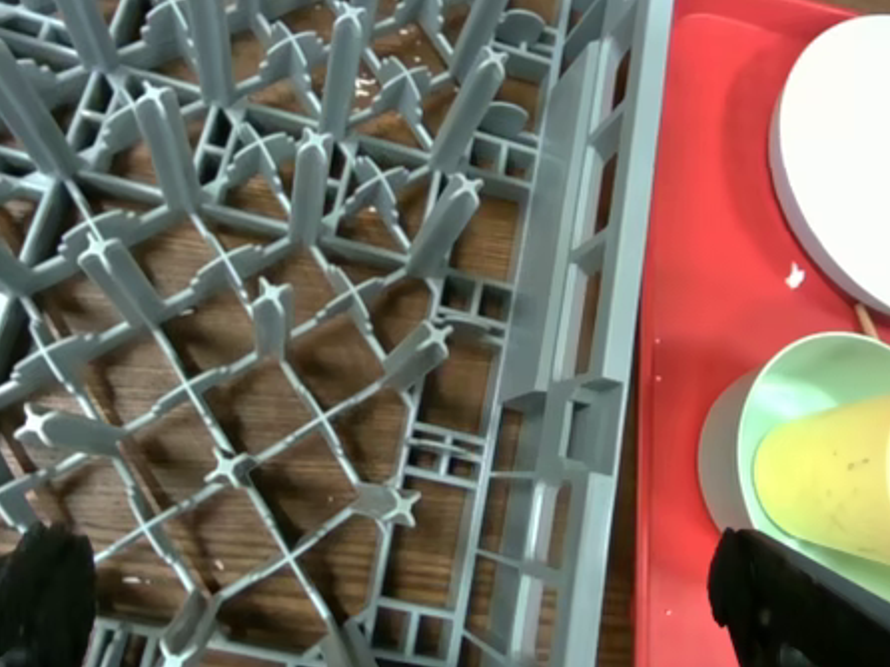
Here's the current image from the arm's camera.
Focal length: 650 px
- I'm aiming for the red tray at (723, 312): left or right from here? Tell me briefly.
- I'm going with right.
- Relative to the gripper, how far over to the left or right is the green bowl at (835, 368)? Tell me briefly.
- Looks like 7.8 inches to the right.
- Estimate how much forward motion is left before the fingertips draw level with the green bowl at (835, 368). Tell me briefly.
- The green bowl at (835, 368) is 7.6 inches ahead.
